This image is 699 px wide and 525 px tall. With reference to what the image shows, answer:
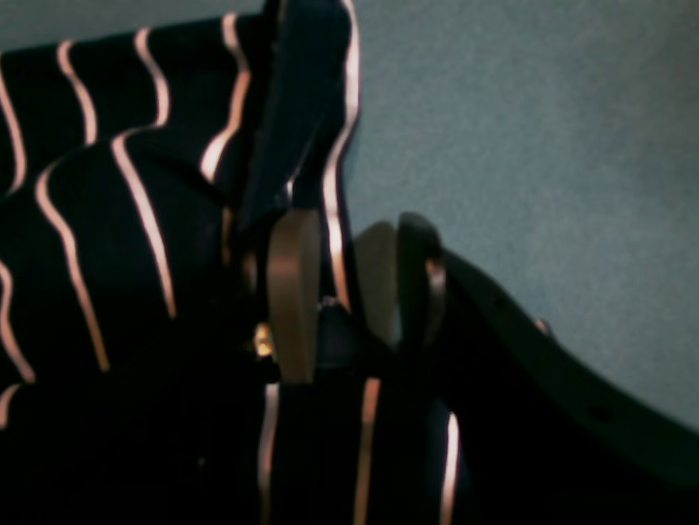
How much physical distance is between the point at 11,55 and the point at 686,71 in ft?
0.628

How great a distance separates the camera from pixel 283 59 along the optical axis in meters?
0.098

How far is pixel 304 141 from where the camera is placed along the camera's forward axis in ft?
0.331

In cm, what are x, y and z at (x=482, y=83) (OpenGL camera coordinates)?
(3.6, 4.9, -10.9)

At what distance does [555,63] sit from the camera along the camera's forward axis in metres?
0.106

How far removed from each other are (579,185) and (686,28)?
4.7 cm

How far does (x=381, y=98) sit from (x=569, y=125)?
0.052 m

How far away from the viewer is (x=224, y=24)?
10.8cm

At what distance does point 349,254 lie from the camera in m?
0.104

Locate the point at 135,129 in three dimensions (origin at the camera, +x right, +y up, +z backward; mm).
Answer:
(-58, 36, -109)

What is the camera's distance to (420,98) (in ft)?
0.364

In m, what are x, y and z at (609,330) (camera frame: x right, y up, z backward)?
(0.075, -0.020, -0.114)

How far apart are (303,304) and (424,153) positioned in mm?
57

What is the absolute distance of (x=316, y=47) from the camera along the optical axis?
10.2cm

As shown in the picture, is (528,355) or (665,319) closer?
(528,355)

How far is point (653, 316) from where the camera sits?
113mm

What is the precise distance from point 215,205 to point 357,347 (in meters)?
0.054

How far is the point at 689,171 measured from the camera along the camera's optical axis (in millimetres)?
106

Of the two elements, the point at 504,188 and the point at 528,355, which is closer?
the point at 528,355

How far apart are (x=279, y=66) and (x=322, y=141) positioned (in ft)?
0.066
